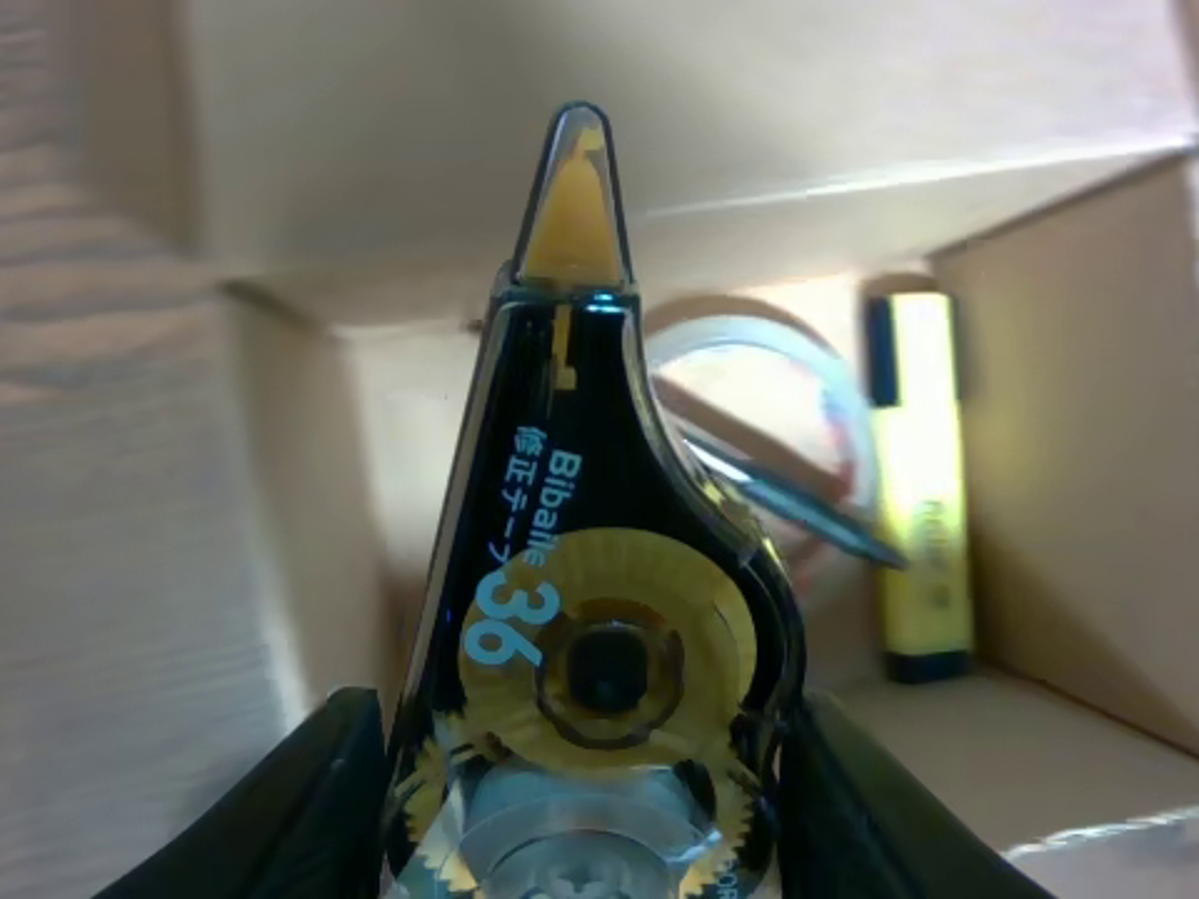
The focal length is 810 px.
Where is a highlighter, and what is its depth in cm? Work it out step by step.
Pixel: (925, 590)
Edge pixels: (907, 292), (930, 681)
Apparent size = √((930 − 907)² + (681 − 292)²) = 390 px
Real size ≈ 11.6 cm
Depth = focal length × real size / apparent size = 810 × 11.6 / 390 = 24.1 cm
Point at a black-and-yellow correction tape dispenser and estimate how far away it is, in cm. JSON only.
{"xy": [620, 762], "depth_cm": 7.4}
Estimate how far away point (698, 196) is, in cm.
14.9
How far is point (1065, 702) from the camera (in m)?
0.213
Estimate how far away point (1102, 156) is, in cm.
15.7
